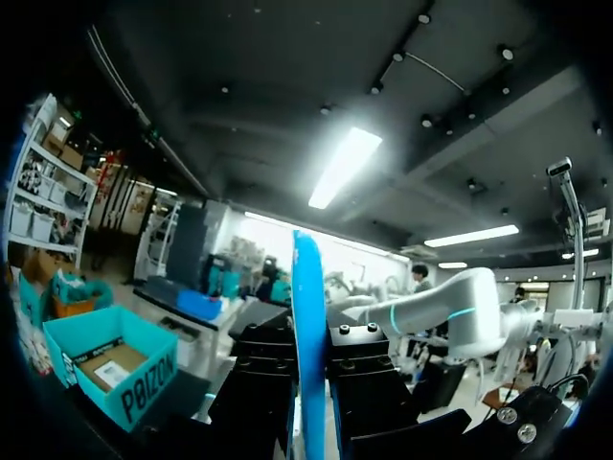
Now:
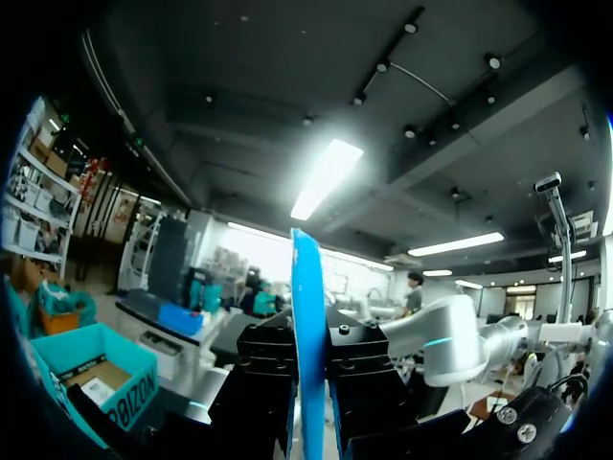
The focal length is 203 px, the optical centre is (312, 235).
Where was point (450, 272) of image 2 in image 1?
[465, 265]
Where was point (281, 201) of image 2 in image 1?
[298, 191]
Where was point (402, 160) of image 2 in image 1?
[419, 150]
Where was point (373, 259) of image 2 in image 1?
[389, 249]
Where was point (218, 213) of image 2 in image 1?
[235, 203]
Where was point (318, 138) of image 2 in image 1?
[336, 127]
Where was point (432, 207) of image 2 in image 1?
[449, 197]
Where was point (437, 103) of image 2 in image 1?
[453, 93]
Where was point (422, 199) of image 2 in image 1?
[439, 189]
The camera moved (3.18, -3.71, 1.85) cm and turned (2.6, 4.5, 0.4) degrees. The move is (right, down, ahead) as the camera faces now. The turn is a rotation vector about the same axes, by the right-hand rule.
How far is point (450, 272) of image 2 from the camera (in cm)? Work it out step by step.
Match in image 1: (465, 265)
Lens distortion: too large to triangulate
Estimated depth ≈ 492.2 cm
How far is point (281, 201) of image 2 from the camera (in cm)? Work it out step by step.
Match in image 1: (298, 191)
Lens distortion: small
Corrected for the turn = (298, 191) rotated by (-2.6, -4.5, -0.4) degrees = (282, 200)
Disparity in x = 282 - 281 = 1 px, too small to triangulate
Estimated depth ≈ 452.4 cm
